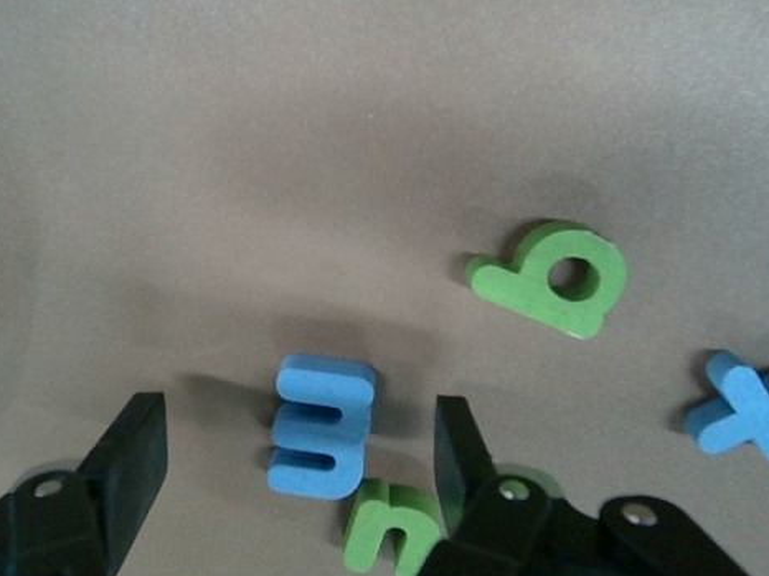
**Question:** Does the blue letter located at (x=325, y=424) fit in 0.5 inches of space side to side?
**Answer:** Nope.

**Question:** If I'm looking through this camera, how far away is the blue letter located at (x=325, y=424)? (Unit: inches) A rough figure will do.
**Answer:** About 6 inches from the camera.

